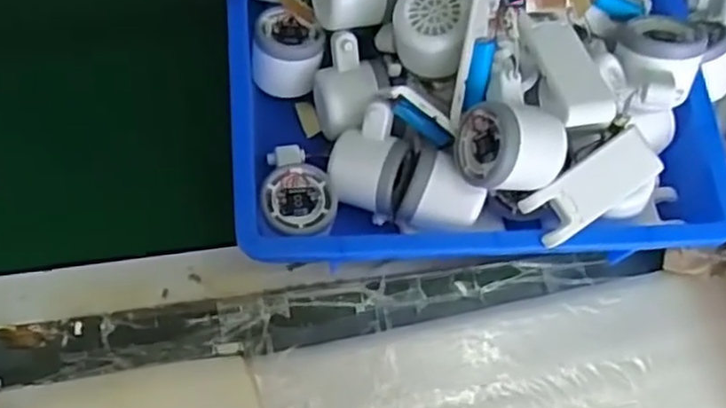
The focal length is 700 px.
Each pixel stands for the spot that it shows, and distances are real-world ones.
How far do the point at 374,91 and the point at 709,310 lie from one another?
12.05 inches

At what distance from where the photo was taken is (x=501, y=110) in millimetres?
482

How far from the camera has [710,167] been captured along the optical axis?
0.567 metres

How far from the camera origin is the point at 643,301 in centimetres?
57.5

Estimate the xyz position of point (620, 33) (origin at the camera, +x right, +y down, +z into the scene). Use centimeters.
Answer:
(19.3, -12.8, 56.8)

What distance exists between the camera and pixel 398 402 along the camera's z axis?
52.4 centimetres

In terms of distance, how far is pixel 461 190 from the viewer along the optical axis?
0.512 m

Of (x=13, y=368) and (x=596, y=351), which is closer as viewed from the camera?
(x=13, y=368)

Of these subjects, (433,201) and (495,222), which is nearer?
(433,201)

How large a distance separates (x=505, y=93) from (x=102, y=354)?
34.7cm

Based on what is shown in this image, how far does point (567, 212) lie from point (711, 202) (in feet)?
0.424

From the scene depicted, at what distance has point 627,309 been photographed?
57.0 centimetres

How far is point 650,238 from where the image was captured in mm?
532

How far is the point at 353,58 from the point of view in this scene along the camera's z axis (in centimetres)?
55.4

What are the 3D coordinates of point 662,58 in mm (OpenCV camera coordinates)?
(215, -104, 546)

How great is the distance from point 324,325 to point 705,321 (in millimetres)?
291

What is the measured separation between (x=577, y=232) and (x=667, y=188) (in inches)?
5.05

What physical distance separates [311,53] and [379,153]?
0.337ft

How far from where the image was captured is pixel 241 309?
21.01 inches

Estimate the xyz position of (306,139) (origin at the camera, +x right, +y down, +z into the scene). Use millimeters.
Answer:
(-48, -53, 587)

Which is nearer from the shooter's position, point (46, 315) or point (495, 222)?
point (46, 315)
